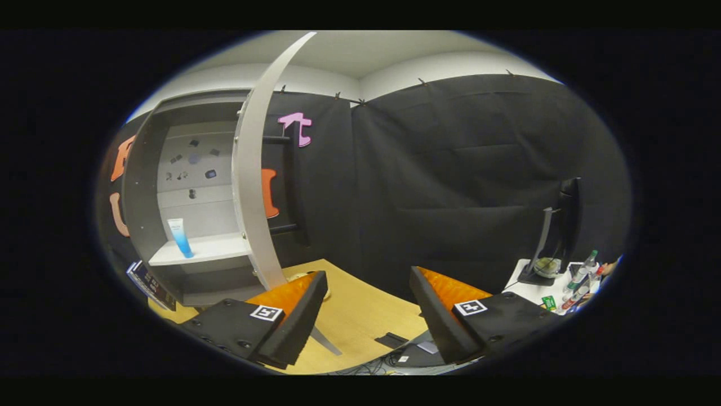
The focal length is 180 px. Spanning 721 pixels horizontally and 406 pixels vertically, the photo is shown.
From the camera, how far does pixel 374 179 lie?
4.137 feet

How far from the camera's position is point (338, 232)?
1255mm

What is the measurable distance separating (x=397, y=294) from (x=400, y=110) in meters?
1.486

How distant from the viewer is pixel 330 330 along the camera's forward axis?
1.459 ft

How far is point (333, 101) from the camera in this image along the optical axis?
1218mm

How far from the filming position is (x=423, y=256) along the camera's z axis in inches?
41.40

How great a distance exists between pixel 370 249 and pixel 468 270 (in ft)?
2.268

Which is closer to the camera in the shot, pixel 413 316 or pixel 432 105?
pixel 413 316

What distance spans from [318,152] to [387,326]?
1.169 m

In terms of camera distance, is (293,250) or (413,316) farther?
(293,250)

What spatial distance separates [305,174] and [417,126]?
79.3cm

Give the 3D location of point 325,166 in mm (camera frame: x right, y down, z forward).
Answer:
(-265, -341, 1192)

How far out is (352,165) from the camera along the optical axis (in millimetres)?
1333

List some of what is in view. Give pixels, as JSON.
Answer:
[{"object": "grey cabinet", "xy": [141, 186]}, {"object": "booklet", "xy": [147, 282]}, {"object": "monitor", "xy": [557, 231]}]

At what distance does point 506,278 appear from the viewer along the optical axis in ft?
2.370

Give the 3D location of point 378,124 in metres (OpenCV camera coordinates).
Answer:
(0.102, -0.715, 1.206)

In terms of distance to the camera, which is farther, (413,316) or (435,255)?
(435,255)

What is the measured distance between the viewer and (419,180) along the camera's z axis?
3.392 feet
